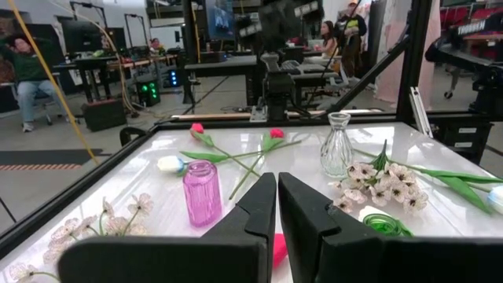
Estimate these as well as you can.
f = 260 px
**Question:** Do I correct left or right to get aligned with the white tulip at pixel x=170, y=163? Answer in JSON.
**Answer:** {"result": "left"}

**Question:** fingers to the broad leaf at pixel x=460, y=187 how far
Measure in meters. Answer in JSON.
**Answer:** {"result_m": 0.417}

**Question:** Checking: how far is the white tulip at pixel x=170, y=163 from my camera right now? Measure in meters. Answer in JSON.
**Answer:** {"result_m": 0.501}

